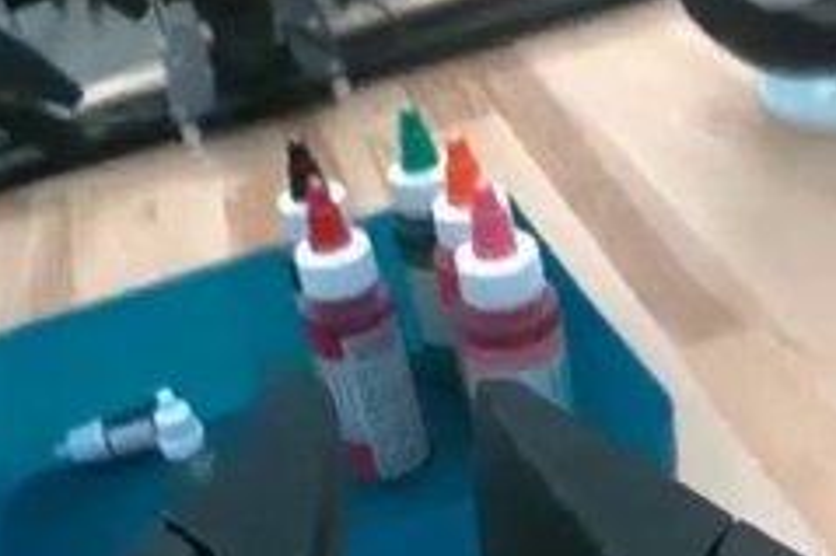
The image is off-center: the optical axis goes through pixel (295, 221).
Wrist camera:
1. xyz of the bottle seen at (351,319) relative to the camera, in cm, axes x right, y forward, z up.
1.9, 39.7, -3.4
